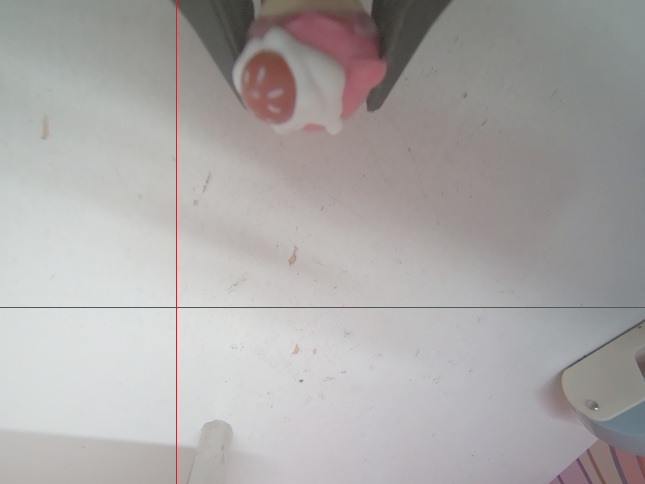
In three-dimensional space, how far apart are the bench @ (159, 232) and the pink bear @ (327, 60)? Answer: ~11.8 centimetres
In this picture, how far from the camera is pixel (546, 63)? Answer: Its depth is about 12.7 centimetres.
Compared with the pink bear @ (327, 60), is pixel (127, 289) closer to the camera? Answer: No.
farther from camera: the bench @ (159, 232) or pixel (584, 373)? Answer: Pixel (584, 373), I'd say.
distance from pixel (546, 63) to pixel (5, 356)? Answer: Approximately 32.2 centimetres.
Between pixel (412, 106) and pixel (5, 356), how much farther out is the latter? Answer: Looks like 2.6 centimetres.
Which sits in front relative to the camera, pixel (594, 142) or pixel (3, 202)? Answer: Pixel (3, 202) is nearer the lens.
